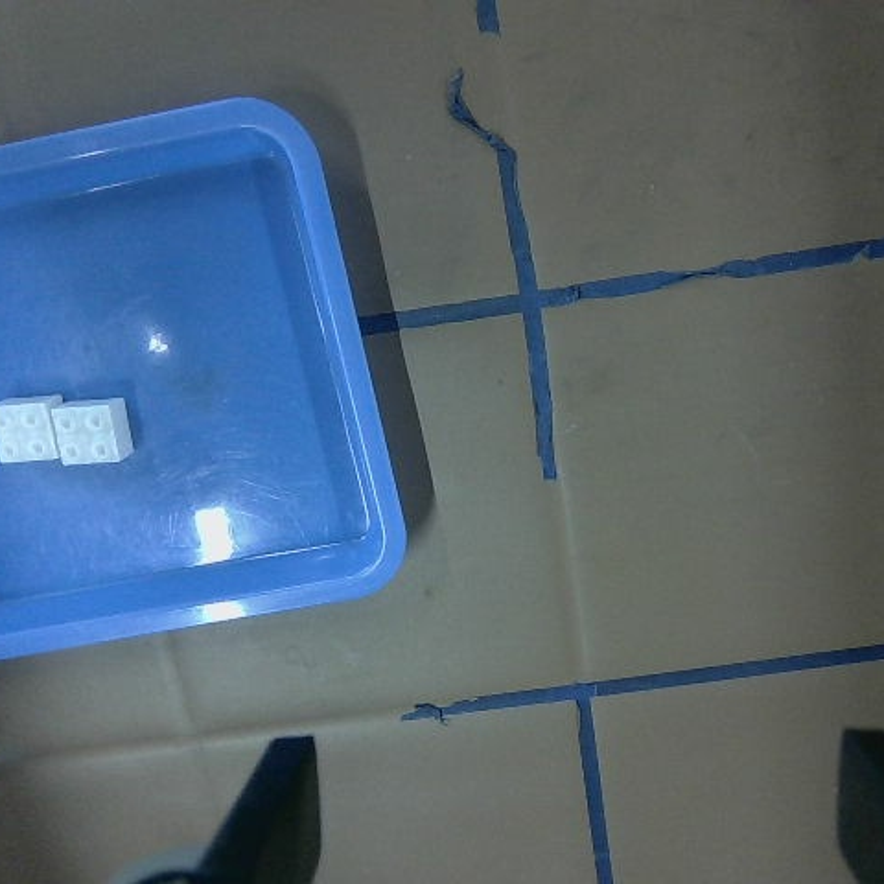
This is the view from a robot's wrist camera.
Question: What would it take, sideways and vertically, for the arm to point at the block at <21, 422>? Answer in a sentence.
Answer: Translate 277 millimetres to the left and 41 millimetres up.

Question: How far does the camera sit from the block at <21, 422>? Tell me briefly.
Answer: Approximately 459 millimetres.

